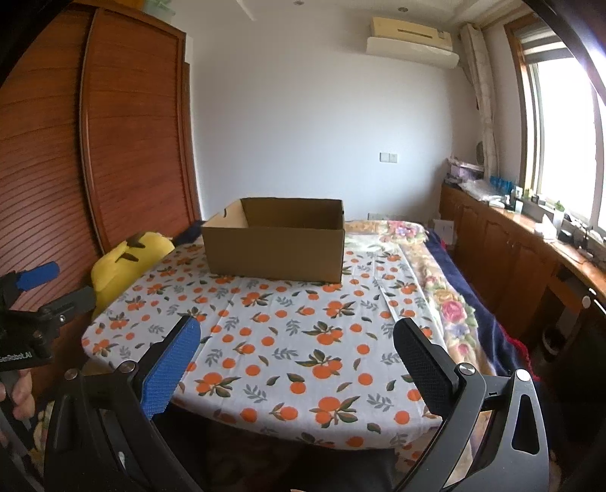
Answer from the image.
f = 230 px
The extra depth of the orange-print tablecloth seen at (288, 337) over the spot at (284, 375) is 3 inches.
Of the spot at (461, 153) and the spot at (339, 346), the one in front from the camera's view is the spot at (339, 346).
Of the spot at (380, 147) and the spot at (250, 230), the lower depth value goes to the spot at (250, 230).
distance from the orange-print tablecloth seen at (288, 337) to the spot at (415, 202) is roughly 86 inches
